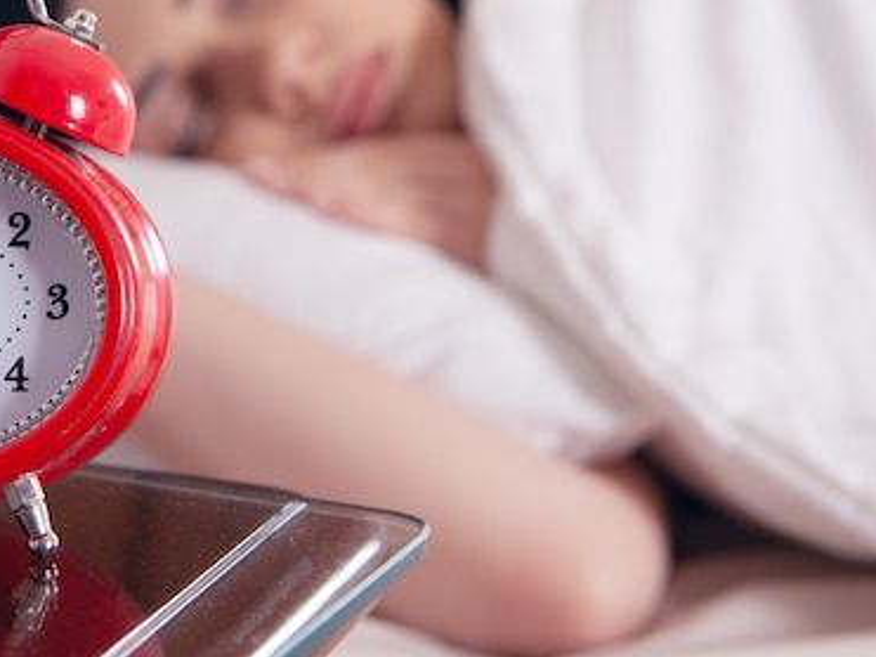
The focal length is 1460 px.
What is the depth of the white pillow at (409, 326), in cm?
94.5
